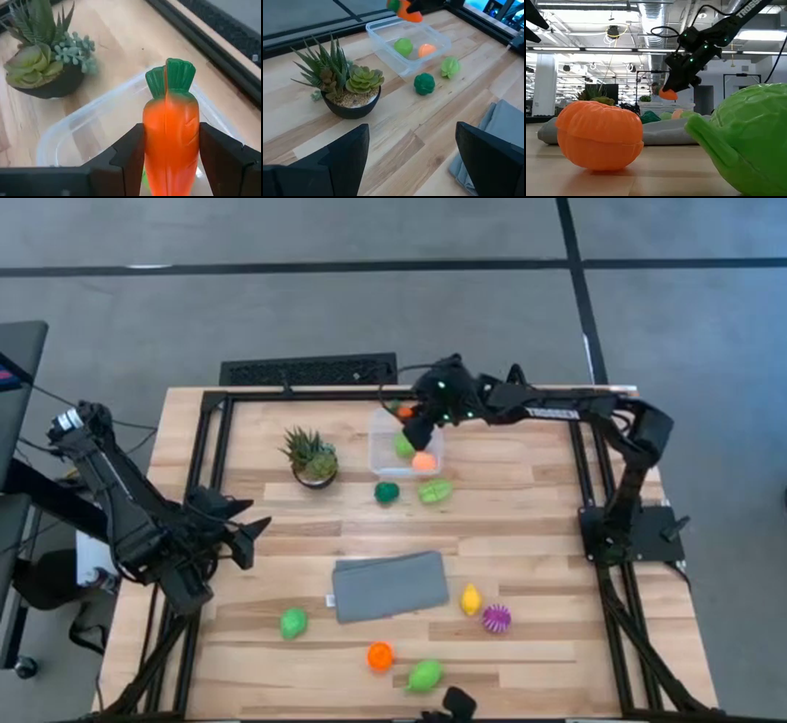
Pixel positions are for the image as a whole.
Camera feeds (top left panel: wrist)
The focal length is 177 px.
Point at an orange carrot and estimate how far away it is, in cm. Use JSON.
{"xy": [169, 128], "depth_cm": 9.4}
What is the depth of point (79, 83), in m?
0.275
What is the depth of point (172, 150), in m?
0.093
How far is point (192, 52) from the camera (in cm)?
28.0
